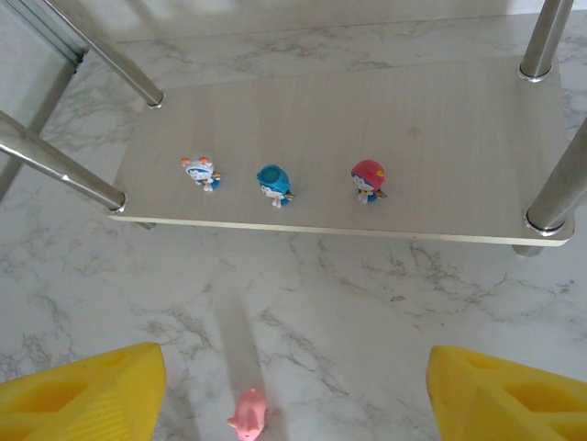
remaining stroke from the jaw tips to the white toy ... 30 cm
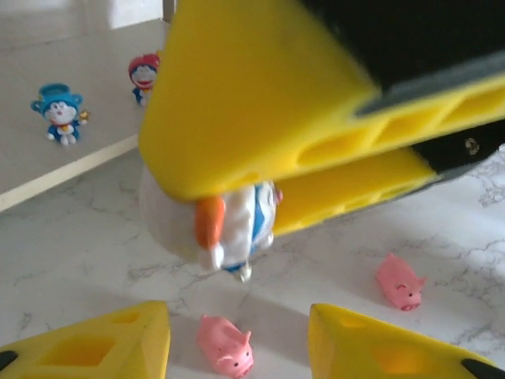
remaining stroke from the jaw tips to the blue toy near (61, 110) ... 21 cm
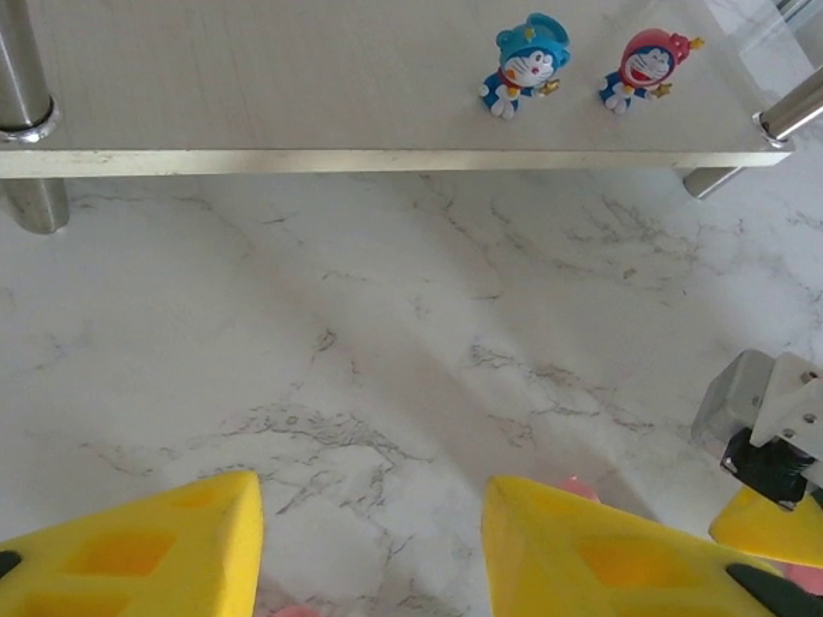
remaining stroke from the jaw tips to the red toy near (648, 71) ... 27 cm
